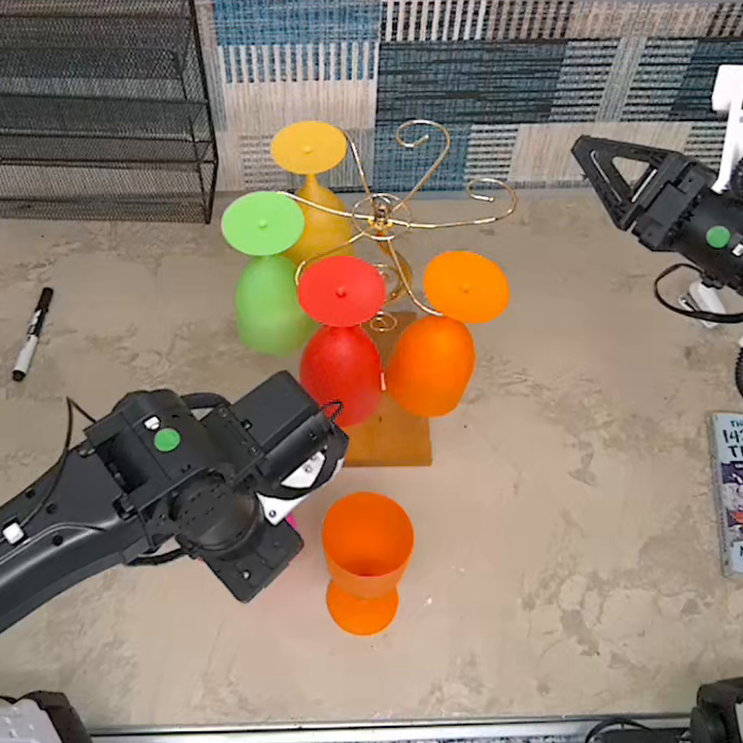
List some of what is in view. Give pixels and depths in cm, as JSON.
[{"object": "dark orange plastic wine glass", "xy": [368, 540], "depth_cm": 79.6}, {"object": "yellow plastic wine glass", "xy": [312, 148], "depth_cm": 80.2}, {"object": "green plastic wine glass", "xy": [262, 225], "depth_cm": 74.2}, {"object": "black mesh shelf rack", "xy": [5, 75], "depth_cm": 109.1}]
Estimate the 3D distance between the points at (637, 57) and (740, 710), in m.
0.796
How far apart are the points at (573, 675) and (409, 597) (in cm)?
17.6
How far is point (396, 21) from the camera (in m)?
1.054
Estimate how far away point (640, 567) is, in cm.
88.4
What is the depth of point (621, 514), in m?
0.923
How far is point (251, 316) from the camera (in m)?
0.821
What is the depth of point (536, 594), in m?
0.865
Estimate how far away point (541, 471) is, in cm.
95.4
